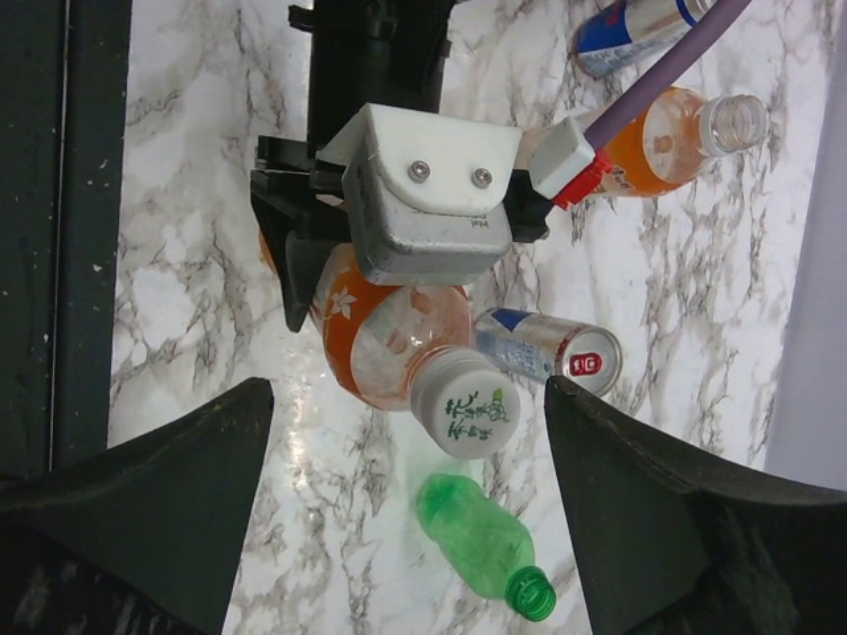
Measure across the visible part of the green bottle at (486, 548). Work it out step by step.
Actual span ≈ 5.9 cm
Edges: (461, 574), (517, 518)
Span in pixels = sqrt((517 - 461)^2 + (574 - 518)^2) = 79 px
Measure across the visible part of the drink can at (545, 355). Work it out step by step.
Actual span ≈ 4.6 cm
Edges: (540, 381), (554, 318)
Span in pixels = sqrt((554 - 540)^2 + (381 - 318)^2) = 65 px
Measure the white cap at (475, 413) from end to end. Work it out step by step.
Actual span ≈ 3.5 cm
Edges: (425, 363), (504, 442)
Span in pixels = sqrt((504 - 425)^2 + (442 - 363)^2) = 112 px
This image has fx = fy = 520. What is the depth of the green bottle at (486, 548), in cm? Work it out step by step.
Distance from the camera = focal length * actual span / span in pixels = 520 * 5.9 / 79 = 38.8 cm
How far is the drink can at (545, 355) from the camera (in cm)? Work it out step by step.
Distance from the camera = focal length * actual span / span in pixels = 520 * 4.6 / 65 = 36.8 cm
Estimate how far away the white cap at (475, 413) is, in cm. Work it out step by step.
Distance from the camera = focal length * actual span / span in pixels = 520 * 3.5 / 112 = 16.2 cm
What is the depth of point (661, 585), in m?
0.075
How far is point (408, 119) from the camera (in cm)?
14.1
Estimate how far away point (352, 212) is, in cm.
15.2
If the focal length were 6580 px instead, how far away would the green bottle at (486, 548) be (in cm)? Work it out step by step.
Distance from the camera = focal length * actual span / span in pixels = 6580 * 5.9 / 79 = 491.4 cm
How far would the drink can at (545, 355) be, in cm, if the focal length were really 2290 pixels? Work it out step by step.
Distance from the camera = focal length * actual span / span in pixels = 2290 * 4.6 / 65 = 162.1 cm
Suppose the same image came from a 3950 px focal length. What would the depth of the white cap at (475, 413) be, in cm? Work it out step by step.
Distance from the camera = focal length * actual span / span in pixels = 3950 * 3.5 / 112 = 123.4 cm
